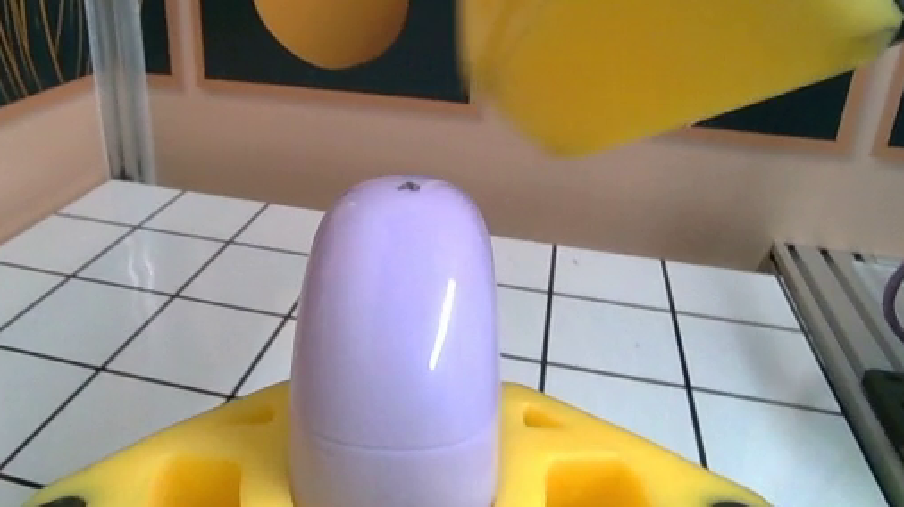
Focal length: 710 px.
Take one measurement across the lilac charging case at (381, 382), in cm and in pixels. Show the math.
Real size ≈ 2.0 cm
Opposite edges: (292, 382), (501, 382)
Apparent size = 501 - 292 = 209 px
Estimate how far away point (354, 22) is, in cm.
74.7
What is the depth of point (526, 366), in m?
0.511
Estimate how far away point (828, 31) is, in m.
0.067
